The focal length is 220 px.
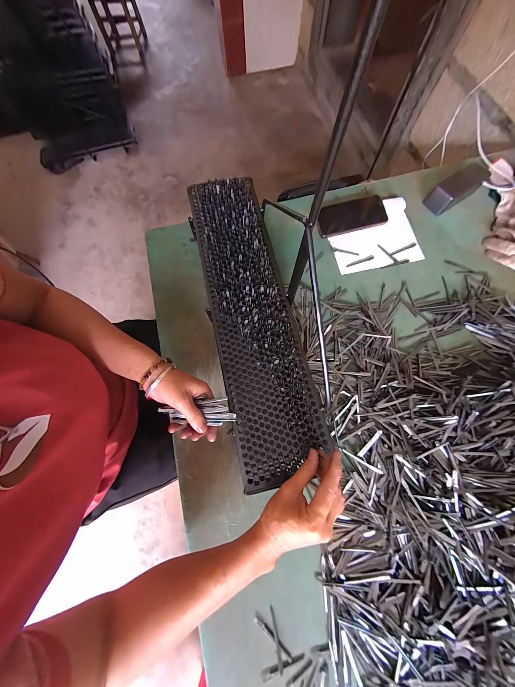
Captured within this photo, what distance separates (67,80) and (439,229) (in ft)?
7.510

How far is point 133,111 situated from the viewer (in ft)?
5.086

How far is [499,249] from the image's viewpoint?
50.2cm

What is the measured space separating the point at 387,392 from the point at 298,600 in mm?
357

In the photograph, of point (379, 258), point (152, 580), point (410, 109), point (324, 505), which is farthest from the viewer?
point (410, 109)

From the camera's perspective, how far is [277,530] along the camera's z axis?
255 millimetres

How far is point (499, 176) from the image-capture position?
53.5cm

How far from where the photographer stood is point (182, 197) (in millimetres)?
1341

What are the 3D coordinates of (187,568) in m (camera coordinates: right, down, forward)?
(-0.089, 0.287, 0.280)

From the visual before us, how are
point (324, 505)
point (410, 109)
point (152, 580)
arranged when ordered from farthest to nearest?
point (410, 109), point (152, 580), point (324, 505)

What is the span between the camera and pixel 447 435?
1.146ft

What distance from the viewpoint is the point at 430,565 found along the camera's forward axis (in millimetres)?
333

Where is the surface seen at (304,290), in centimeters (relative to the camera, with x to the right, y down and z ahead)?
(10.4, -11.8, 48.6)

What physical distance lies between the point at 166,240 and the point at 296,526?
1.945 feet

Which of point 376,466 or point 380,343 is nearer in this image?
point 376,466

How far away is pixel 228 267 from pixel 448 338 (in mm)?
465

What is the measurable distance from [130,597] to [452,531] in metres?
0.439

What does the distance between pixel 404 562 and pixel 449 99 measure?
1341mm

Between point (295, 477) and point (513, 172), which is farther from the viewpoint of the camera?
point (513, 172)

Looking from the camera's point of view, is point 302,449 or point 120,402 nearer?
point 302,449

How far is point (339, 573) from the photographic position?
1.098 ft

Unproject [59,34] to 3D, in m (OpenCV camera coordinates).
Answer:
(-1.135, -1.768, 1.257)

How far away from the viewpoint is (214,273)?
412mm
